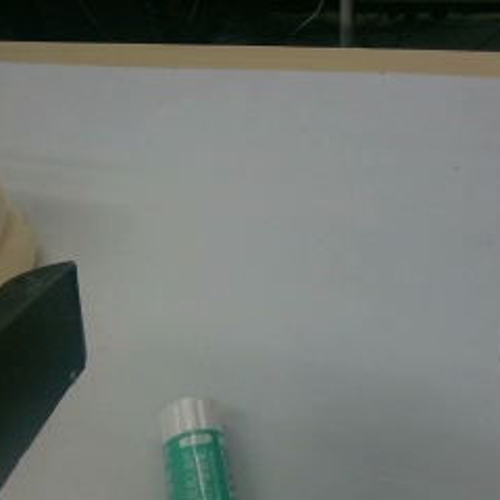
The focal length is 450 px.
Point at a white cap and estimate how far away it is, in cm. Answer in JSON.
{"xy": [190, 413], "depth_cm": 18.1}
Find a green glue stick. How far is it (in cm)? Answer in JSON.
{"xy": [196, 471], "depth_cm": 16.5}
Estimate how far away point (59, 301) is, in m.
0.080
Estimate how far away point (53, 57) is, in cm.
55.9
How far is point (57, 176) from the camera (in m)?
0.344
